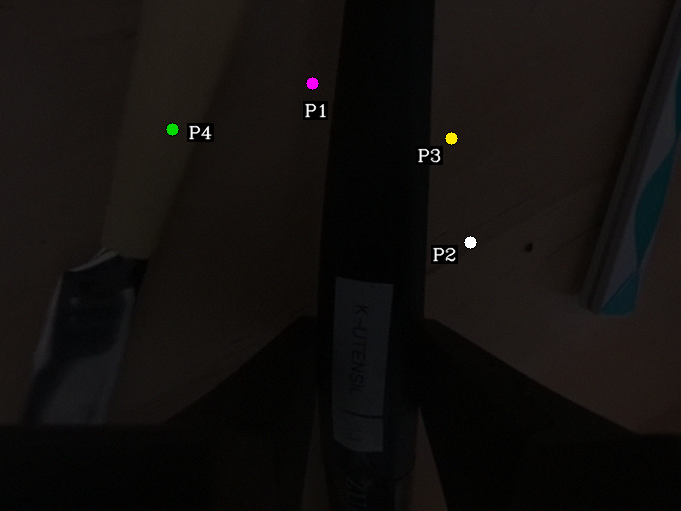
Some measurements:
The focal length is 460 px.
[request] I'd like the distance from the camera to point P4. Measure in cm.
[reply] 8.6 cm.
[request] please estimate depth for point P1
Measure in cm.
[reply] 9.8 cm.
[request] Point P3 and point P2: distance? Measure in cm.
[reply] 2.9 cm.
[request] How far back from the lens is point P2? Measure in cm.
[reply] 12.6 cm.
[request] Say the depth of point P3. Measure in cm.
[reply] 11.4 cm.
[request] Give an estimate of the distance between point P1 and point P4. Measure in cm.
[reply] 3.2 cm.
